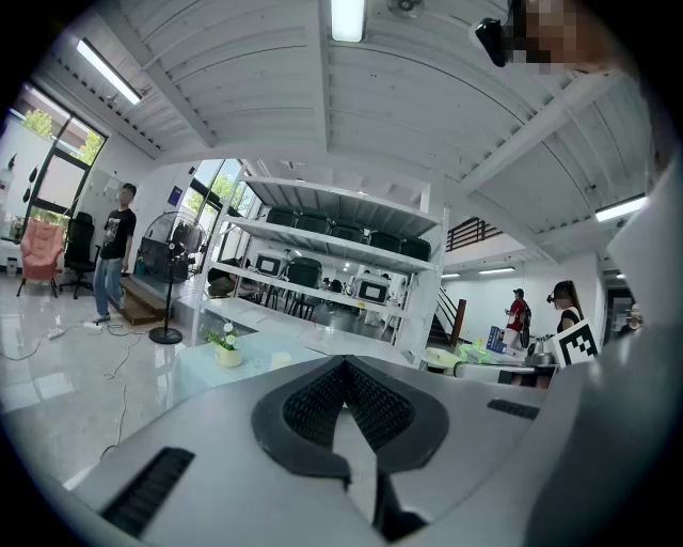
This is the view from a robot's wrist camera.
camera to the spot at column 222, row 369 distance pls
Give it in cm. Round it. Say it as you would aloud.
Fifty-two centimetres
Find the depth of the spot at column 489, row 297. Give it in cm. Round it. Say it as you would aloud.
Three hundred sixty-seven centimetres
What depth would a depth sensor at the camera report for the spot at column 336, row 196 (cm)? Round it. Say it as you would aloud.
One hundred thirty-five centimetres
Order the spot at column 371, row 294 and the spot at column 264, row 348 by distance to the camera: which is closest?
The spot at column 264, row 348
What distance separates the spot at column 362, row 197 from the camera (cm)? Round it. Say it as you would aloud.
One hundred twenty-five centimetres
